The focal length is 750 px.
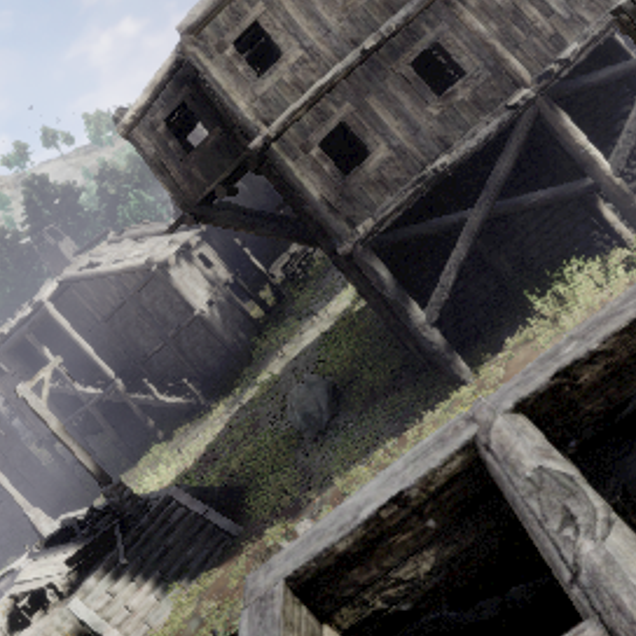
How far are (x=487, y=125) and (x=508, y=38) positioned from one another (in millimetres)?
1735

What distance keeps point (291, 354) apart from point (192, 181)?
551 inches

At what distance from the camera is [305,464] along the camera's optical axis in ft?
62.4

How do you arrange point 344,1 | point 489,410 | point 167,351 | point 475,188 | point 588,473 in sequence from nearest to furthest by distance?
point 489,410, point 588,473, point 344,1, point 475,188, point 167,351

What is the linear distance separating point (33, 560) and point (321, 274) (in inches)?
869

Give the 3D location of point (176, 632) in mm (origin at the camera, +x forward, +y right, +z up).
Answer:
(15959, -3106, -6713)

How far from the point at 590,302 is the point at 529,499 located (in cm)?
1212

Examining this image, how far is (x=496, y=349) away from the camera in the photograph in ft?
55.3

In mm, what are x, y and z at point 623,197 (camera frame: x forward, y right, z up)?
(15910, 5925, 2429)

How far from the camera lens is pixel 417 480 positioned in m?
5.20

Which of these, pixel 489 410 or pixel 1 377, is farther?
pixel 1 377

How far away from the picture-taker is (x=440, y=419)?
15662 mm

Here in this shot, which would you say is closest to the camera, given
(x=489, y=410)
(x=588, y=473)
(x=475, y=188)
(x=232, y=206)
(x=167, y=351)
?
(x=489, y=410)

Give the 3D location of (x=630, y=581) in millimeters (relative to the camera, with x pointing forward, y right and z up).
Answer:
(3120, 1164, -1003)

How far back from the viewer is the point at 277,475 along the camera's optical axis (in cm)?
1984

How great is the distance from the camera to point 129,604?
17251mm

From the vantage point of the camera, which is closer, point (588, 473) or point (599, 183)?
point (588, 473)

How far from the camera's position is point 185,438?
109 ft

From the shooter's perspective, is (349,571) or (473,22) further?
(473,22)

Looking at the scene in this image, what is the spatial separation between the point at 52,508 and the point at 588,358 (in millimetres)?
42345

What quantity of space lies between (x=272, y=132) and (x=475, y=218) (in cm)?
452

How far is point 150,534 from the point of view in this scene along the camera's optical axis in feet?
61.3

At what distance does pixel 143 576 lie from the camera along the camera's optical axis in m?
17.8
